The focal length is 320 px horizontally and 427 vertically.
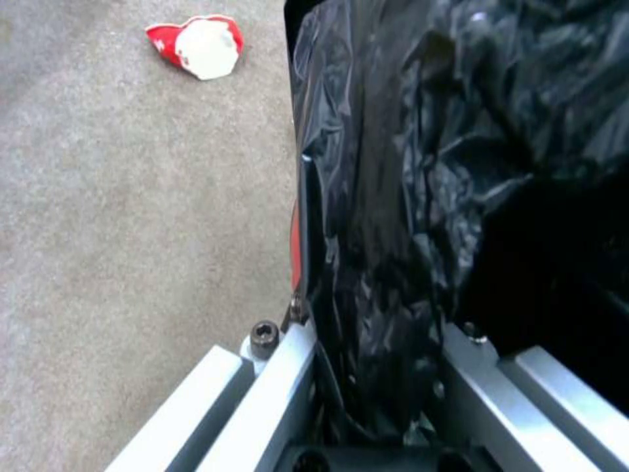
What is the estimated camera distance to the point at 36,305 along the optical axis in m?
0.363

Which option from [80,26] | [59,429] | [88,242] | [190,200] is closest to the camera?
[59,429]

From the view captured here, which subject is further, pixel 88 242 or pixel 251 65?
pixel 251 65

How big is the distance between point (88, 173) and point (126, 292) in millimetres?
153

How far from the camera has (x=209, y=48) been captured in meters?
0.561

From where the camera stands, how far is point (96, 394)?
0.346m

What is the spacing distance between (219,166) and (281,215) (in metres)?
0.116

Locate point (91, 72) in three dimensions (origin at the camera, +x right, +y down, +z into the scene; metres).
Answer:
(-0.366, -0.198, 0.512)

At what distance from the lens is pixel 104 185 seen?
0.443 m

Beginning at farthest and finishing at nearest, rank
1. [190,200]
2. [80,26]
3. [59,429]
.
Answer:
[80,26] > [190,200] > [59,429]

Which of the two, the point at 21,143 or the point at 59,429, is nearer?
the point at 59,429

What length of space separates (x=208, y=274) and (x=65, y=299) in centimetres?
16.5

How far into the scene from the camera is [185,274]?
0.425 metres

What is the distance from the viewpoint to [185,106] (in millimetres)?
537

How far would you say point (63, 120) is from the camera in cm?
46.4

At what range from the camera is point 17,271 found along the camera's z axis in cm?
37.1

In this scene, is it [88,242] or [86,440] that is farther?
[88,242]

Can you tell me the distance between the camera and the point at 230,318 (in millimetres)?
420

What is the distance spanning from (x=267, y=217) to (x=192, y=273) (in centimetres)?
12.8

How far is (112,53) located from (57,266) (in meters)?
0.305

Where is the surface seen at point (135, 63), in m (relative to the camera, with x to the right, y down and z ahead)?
(-0.312, -0.221, 0.543)

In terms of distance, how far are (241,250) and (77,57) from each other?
14.66 inches

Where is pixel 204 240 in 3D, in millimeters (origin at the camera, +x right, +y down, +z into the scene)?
(-158, 6, 453)
